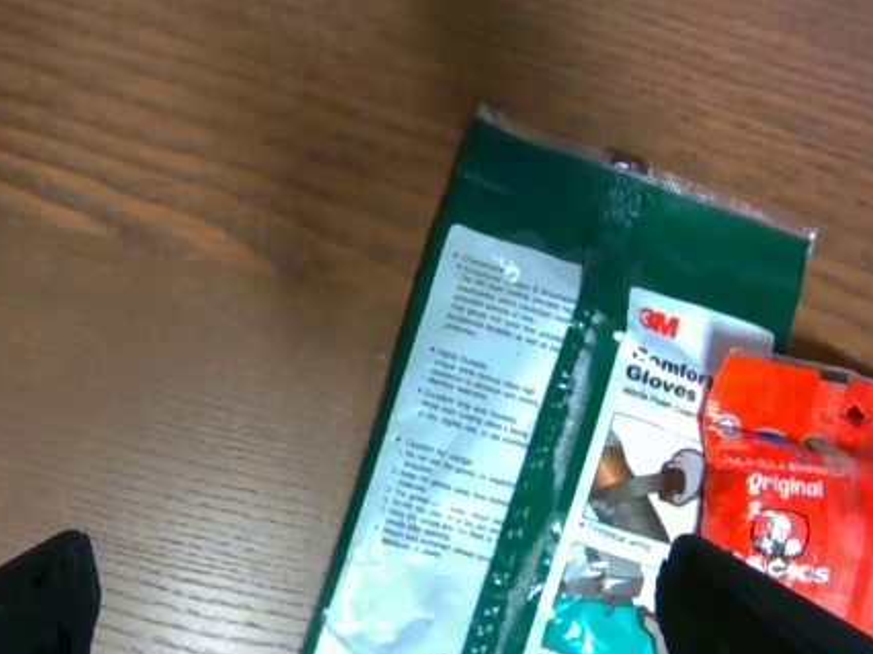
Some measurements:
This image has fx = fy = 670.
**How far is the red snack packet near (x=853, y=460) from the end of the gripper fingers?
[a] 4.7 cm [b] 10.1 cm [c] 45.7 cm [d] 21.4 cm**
d

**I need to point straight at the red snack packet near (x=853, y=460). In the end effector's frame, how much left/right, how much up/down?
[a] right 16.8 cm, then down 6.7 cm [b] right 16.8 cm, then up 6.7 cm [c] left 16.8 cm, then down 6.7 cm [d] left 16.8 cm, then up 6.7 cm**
a

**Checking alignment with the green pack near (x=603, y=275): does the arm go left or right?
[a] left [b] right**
b

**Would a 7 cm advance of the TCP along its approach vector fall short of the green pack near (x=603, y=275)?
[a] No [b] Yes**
b

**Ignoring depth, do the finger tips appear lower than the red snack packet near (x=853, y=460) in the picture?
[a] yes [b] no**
a

